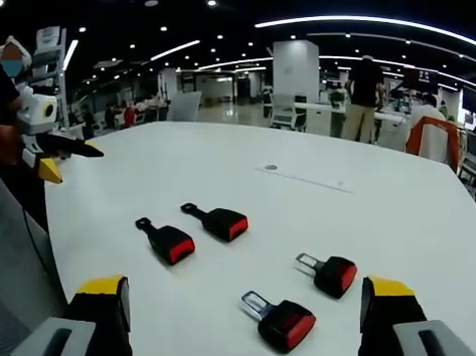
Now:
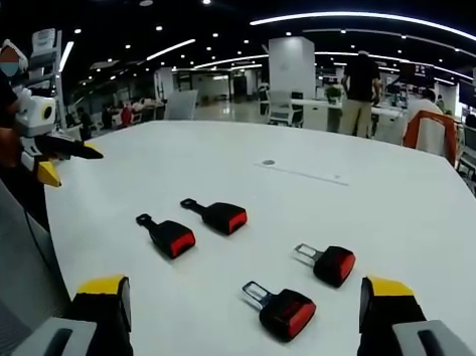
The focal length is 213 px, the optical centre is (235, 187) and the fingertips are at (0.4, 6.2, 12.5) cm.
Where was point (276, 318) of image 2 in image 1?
[275, 329]
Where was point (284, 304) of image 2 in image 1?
[283, 316]
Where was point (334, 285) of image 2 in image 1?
[335, 296]
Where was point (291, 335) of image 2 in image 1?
[289, 347]
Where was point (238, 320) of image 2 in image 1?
[236, 329]
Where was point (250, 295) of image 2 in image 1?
[249, 305]
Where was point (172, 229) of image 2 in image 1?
[171, 235]
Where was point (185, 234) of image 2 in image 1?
[185, 240]
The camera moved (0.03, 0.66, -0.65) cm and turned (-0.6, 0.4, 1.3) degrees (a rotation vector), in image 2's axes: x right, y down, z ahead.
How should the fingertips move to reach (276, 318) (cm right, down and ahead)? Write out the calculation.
In image 1: (275, 329)
Lens distortion: too large to triangulate
Depth by eye ≈ 18.2 cm
Right of the camera ≈ 4.1 cm
Down from the camera ≈ 13.1 cm
Offset = (right, down, depth) − fingertips = (4.1, 13.1, 18.2) − (0.4, 6.2, 12.5) = (3.7, 6.9, 5.7) cm
Is that point where the fingertips would close? no
